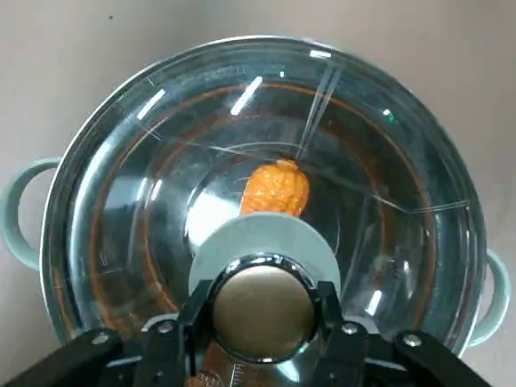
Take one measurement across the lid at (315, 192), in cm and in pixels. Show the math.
Actual size ≈ 22.5 cm
Edge pixels: (52, 184), (476, 198)
Apparent size = sqrt((476 - 52)^2 + (198 - 184)^2) = 424 px
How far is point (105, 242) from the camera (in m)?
0.202
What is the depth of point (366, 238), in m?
0.248
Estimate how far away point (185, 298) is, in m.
0.235
